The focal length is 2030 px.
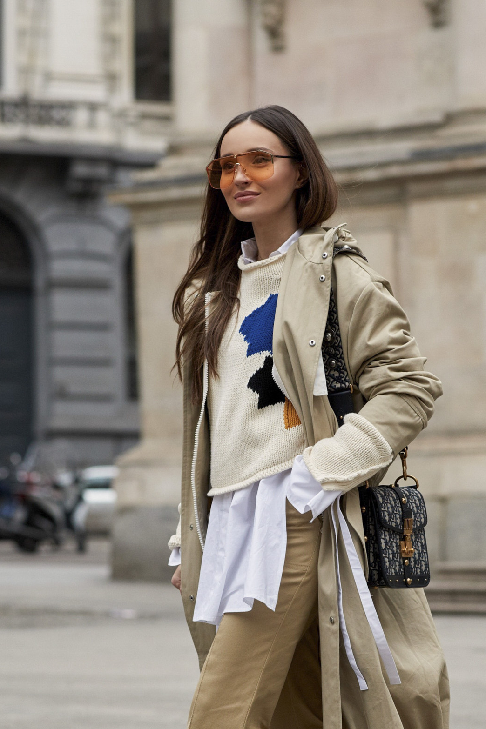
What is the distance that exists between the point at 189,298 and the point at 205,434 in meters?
0.33

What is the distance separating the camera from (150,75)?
38.4 meters

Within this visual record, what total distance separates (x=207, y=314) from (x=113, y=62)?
34155 millimetres

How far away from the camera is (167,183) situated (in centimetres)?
1877

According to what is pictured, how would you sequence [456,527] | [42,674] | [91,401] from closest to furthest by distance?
[42,674], [456,527], [91,401]

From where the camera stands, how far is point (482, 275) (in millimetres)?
16476

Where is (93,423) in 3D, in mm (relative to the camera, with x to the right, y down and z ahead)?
(-2731, 1071, 37108)

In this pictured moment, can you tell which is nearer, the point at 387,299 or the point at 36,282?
the point at 387,299

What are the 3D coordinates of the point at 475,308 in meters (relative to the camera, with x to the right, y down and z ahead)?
(1.89, -0.46, 16.49)

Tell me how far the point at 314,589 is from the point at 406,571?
0.19 m

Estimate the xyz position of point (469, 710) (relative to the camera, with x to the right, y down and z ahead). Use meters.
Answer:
(0.99, 1.50, 8.76)

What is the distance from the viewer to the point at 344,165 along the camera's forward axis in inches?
697

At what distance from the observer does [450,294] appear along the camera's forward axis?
54.5 feet

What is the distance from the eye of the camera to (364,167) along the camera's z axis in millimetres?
17477

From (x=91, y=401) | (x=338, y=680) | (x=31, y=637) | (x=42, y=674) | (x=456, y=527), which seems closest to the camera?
(x=338, y=680)

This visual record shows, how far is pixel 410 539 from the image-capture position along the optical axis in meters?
4.11

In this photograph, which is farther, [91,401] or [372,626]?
[91,401]

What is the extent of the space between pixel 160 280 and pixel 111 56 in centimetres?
1975

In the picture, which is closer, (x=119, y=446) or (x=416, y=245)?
(x=416, y=245)

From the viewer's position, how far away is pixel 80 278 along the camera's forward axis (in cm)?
3714

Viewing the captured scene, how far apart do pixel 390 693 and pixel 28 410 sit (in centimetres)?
3418

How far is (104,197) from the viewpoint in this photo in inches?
1476

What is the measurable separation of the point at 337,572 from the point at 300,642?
0.21m
